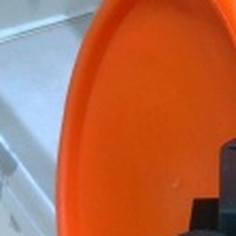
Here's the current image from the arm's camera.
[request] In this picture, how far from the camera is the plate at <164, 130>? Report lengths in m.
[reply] 0.196 m
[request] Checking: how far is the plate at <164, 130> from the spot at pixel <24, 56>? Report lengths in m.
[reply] 0.398 m
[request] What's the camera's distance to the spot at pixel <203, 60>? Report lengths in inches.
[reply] 6.8 in
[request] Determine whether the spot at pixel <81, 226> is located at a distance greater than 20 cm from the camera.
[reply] yes
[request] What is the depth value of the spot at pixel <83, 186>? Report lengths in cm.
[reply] 25.5 cm
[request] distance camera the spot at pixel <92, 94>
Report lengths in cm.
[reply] 24.5 cm
